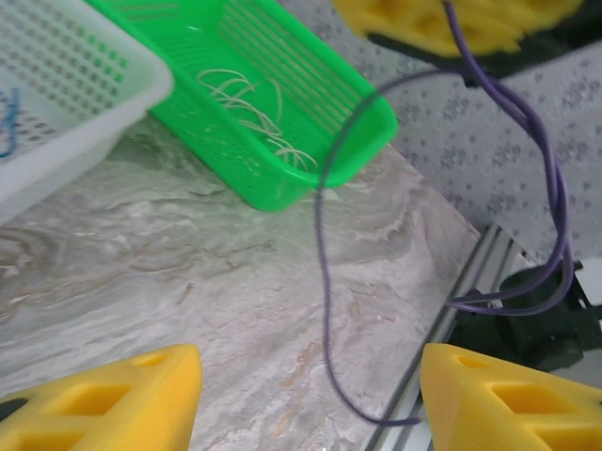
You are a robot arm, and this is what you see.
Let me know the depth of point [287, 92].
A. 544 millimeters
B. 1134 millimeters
A
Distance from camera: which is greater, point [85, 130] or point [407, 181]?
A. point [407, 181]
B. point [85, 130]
A
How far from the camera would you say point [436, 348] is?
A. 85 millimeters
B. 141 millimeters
A
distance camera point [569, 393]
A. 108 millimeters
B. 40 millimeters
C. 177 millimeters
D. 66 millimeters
D
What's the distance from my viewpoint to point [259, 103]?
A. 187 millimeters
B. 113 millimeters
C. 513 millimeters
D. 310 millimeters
C
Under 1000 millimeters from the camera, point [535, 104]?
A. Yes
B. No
A
